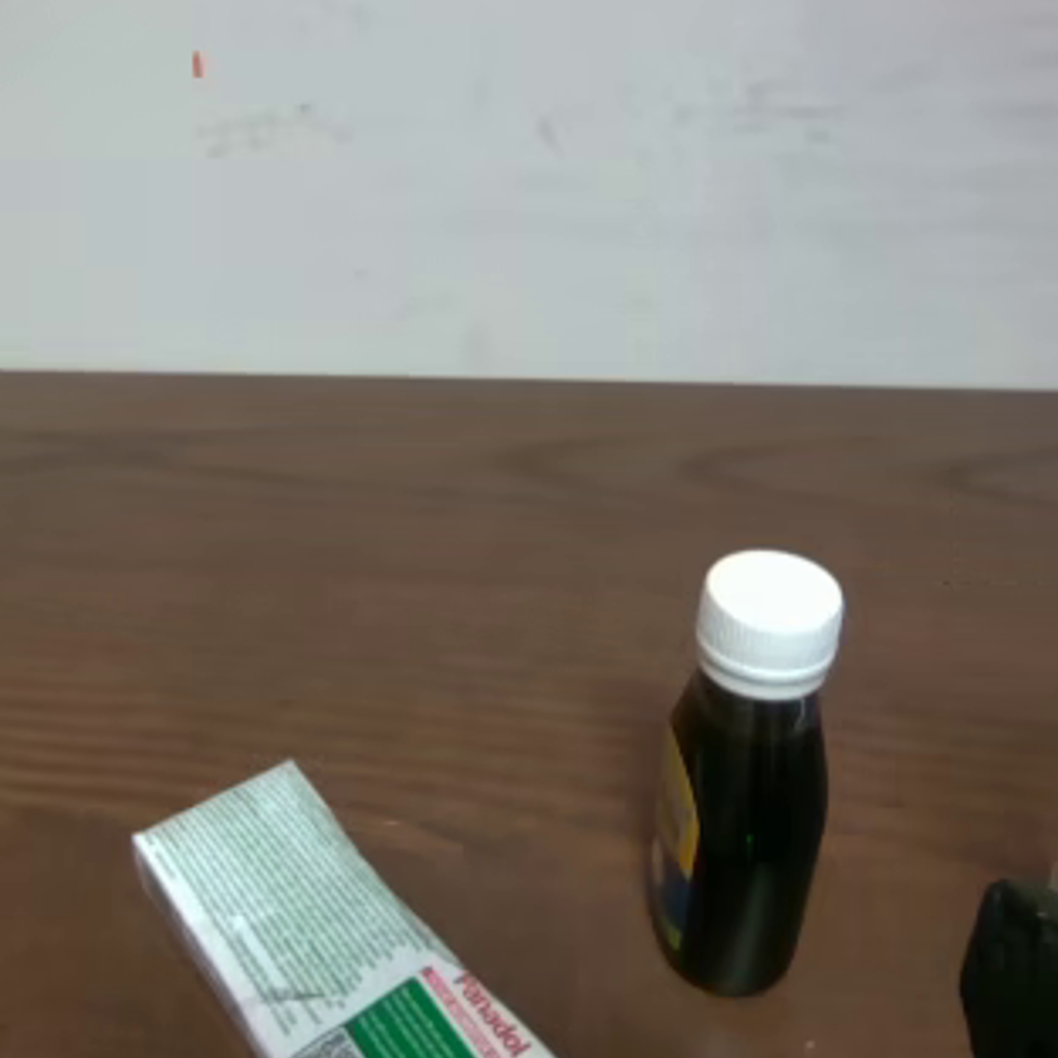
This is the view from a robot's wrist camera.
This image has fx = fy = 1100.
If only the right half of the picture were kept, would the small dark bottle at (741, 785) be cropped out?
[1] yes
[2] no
[2]
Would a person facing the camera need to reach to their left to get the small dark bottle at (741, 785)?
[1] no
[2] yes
[2]
